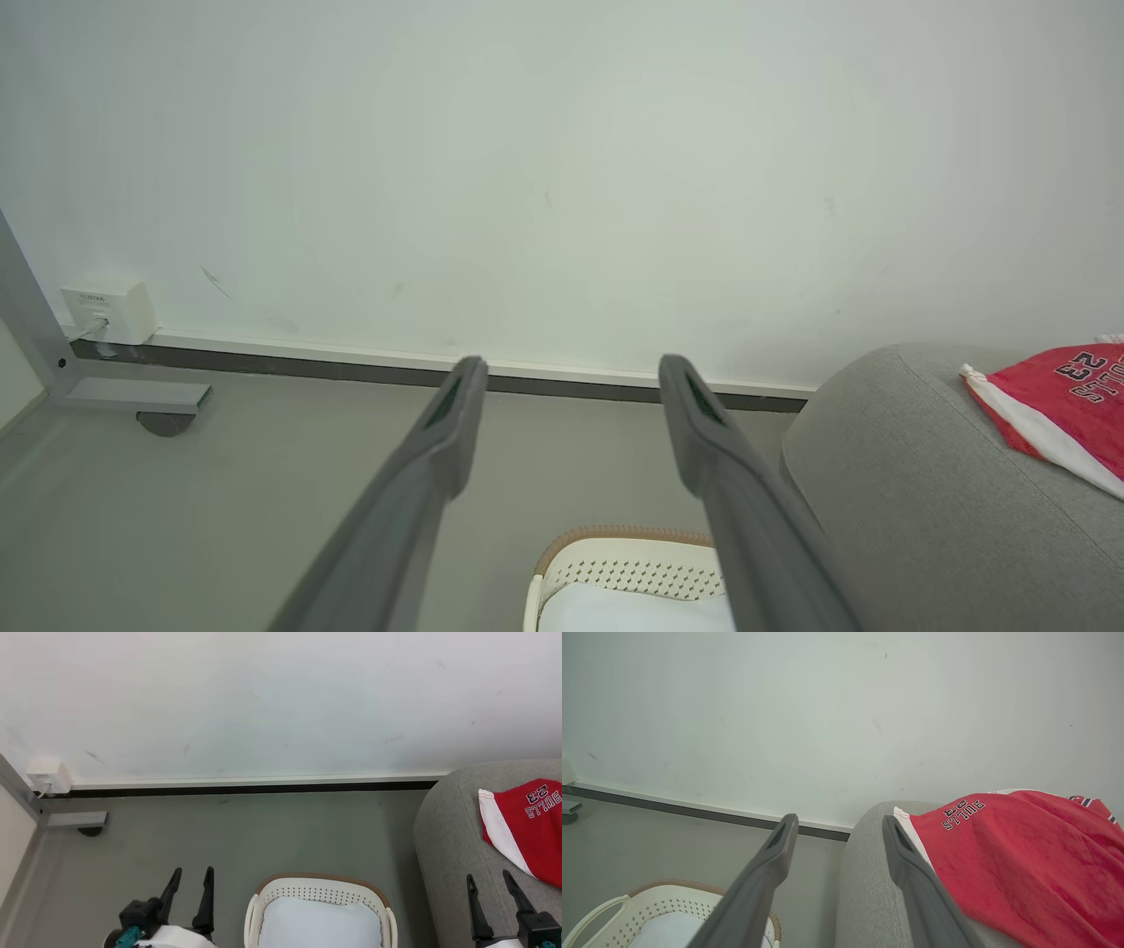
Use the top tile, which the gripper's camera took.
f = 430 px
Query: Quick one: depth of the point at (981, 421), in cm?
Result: 42 centimeters
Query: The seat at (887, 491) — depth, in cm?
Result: 47 centimeters
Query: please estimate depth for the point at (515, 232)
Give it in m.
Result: 0.63 meters
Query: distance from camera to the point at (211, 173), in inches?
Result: 21 inches
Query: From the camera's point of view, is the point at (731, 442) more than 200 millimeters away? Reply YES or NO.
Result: NO
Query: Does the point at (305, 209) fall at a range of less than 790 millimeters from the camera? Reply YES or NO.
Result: YES
